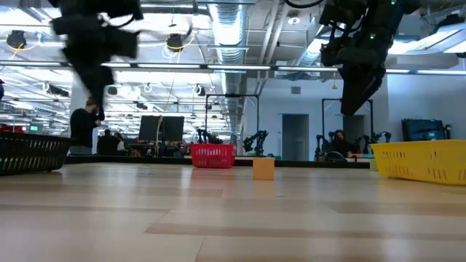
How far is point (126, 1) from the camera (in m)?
0.41
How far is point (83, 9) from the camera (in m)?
0.39
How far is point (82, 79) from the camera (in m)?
0.36
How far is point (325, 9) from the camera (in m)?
0.42
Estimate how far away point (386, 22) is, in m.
0.39
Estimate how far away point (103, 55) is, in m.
0.37
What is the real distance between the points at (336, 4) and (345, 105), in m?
0.17
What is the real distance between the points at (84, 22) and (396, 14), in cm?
47.7
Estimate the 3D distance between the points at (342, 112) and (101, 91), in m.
0.43
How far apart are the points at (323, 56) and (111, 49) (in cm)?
39.0
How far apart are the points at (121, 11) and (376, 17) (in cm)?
43.9
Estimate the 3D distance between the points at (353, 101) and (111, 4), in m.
0.45
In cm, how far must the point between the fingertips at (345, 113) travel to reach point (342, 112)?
3.0
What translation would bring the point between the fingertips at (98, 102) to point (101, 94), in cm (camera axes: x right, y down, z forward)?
-1.1, -1.9, 2.8
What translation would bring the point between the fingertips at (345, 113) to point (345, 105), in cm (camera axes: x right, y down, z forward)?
-1.4, -1.2, -3.1
